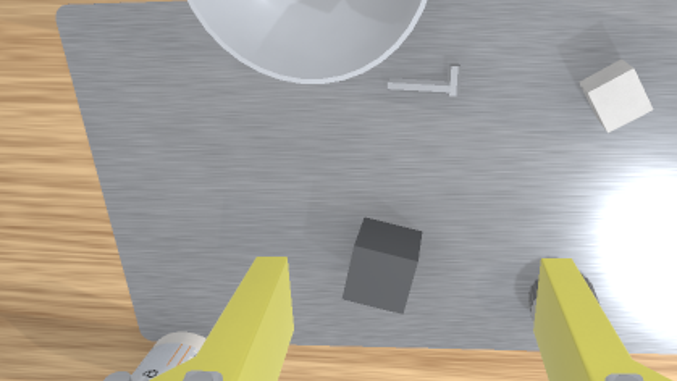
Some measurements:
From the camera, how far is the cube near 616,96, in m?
0.335 m.
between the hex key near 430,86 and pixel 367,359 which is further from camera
Pixel 367,359.
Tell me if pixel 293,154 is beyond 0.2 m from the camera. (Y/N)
Y.
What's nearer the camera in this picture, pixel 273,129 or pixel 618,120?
Pixel 618,120.
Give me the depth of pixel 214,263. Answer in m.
0.478 m.
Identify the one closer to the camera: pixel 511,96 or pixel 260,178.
Pixel 511,96.
